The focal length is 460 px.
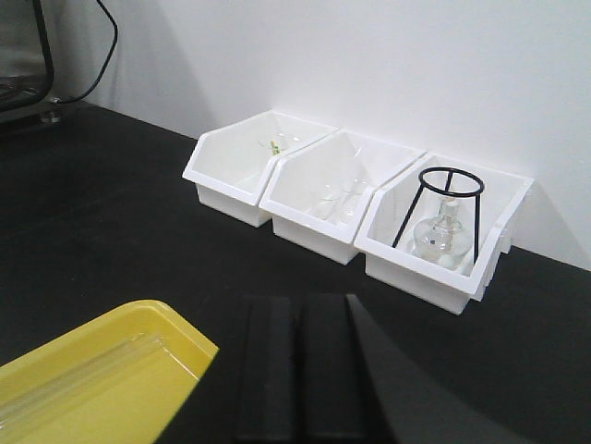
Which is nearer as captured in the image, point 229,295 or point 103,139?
point 229,295

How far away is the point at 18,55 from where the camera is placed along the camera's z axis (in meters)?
0.978

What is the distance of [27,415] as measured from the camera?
1.376 feet

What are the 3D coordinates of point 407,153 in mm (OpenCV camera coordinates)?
(180, -89, 741)

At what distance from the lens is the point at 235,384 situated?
0.267ft

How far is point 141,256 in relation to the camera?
0.638m

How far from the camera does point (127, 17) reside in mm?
1012

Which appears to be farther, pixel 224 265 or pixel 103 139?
pixel 103 139

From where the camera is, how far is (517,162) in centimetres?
66.1

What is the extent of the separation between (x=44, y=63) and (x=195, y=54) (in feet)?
1.171

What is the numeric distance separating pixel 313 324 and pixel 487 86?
0.633 metres

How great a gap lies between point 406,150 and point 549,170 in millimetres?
204

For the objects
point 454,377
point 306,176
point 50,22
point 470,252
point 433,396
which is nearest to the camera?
point 433,396

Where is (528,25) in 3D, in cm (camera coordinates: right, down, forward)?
(29.7, -23.3, 59.0)

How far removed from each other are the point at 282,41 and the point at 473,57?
330 mm

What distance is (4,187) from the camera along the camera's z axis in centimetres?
79.9

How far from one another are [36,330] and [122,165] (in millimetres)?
452

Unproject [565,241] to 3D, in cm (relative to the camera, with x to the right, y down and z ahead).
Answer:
(38.7, 4.9, 66.4)

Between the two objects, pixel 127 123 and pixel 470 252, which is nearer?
pixel 470 252

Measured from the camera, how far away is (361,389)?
83 mm

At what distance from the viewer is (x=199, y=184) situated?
0.725 meters

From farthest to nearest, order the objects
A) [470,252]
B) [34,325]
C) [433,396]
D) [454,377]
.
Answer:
[470,252] → [34,325] → [454,377] → [433,396]

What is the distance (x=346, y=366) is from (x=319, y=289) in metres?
0.510
